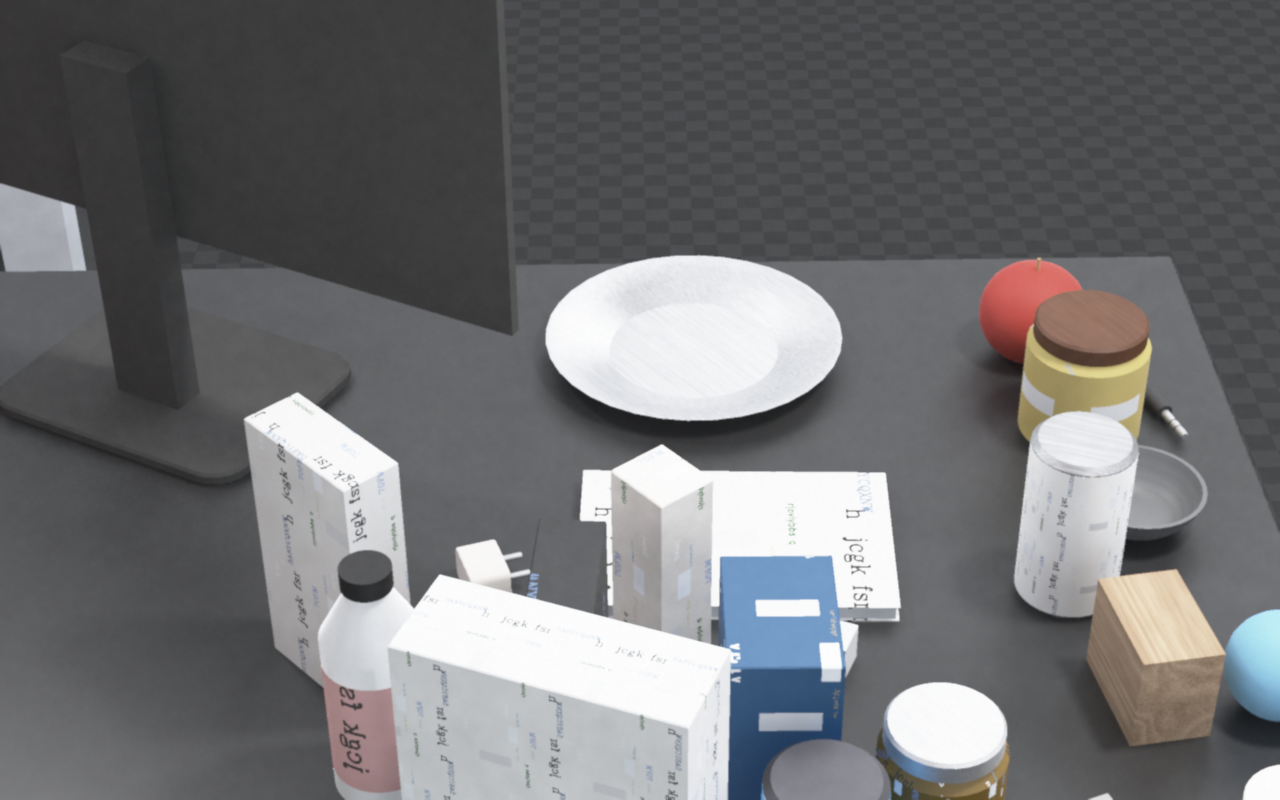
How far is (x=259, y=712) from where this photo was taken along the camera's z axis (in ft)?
4.448

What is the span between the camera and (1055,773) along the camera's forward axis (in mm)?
1309

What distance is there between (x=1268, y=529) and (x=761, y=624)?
47.6cm

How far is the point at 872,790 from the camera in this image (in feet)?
3.708

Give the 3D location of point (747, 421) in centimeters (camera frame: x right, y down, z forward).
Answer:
(7.8, 1.6, 159.9)

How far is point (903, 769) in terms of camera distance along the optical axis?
1181 millimetres

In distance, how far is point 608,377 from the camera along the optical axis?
5.348ft

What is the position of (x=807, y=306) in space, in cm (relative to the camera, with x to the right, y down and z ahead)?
(12.8, -7.2, 169.5)

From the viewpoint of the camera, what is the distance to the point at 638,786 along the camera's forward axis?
108.0 centimetres

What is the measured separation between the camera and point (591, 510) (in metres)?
1.497

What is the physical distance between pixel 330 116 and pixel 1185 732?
2.141ft

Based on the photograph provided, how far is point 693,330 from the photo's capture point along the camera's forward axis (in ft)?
5.541

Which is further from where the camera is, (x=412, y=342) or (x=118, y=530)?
(x=412, y=342)

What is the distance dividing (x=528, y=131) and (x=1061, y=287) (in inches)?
91.73

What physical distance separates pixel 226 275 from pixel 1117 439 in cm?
74.8

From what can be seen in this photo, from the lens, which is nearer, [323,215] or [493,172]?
[493,172]

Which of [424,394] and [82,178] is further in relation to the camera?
[424,394]
